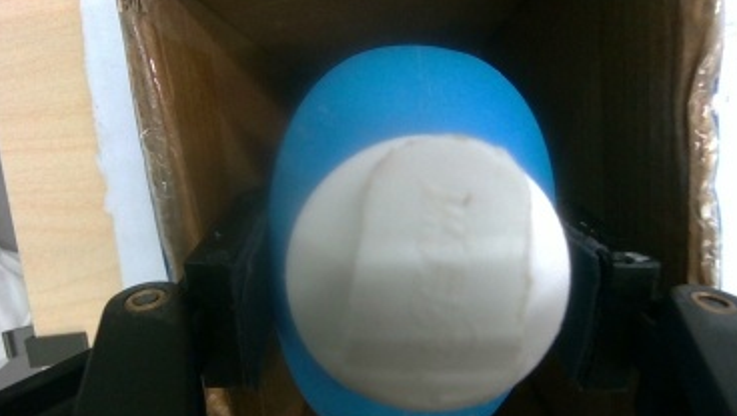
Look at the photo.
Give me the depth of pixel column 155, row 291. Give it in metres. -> 0.073 m.
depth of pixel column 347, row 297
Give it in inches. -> 2.7 in.
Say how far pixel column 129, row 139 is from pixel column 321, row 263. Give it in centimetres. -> 23.0 cm.
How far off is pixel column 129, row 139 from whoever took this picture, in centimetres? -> 25.1 cm.
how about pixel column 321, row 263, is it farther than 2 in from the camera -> Yes.
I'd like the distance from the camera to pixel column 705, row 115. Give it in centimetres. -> 8.5 cm.
